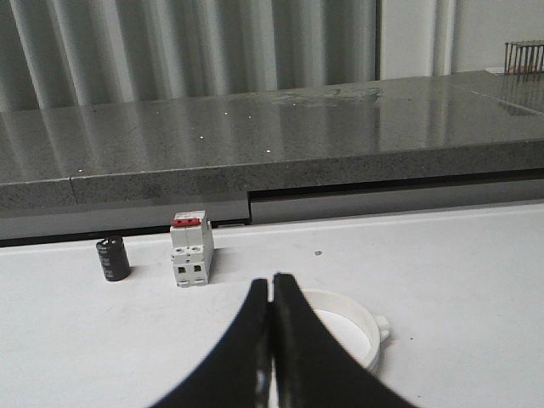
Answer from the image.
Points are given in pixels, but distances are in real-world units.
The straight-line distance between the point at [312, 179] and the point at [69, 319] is 329 mm.
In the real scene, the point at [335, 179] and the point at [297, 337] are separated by 490 mm, point to point.
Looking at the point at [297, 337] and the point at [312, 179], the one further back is the point at [312, 179].
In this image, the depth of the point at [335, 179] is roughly 563 mm.
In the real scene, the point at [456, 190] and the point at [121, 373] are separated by 479 mm, point to point.
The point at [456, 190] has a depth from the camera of 590 mm.
